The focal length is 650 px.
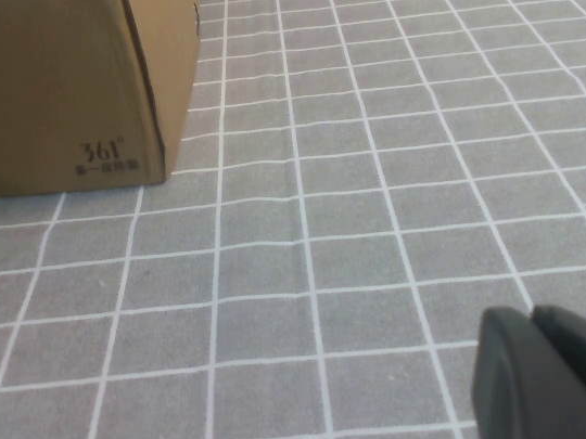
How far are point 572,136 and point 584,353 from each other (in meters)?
0.343

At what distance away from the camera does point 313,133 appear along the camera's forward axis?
1.410ft

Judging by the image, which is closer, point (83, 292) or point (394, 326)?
point (394, 326)

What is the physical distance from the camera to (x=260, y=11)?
1.970 ft

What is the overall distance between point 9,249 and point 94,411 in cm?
13.1

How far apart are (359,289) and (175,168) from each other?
0.516 feet

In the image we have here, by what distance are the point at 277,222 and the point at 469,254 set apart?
0.336ft

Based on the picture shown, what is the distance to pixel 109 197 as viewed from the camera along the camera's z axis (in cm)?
39.0

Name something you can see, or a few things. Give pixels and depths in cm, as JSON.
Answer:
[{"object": "box", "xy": [54, 85], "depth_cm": 32.7}]

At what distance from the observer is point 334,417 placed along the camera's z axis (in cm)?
26.2

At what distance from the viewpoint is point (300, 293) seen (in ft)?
1.038

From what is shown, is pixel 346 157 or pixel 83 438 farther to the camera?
pixel 346 157

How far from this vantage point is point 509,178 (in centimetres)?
37.9

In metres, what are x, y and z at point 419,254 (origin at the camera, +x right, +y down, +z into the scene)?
(0.064, 0.018, 0.333)

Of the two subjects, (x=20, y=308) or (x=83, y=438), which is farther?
(x=20, y=308)

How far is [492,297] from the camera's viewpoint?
307mm

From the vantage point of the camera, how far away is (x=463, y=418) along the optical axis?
0.258 m

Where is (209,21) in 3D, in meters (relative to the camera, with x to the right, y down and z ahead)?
(-0.075, -0.179, 0.591)
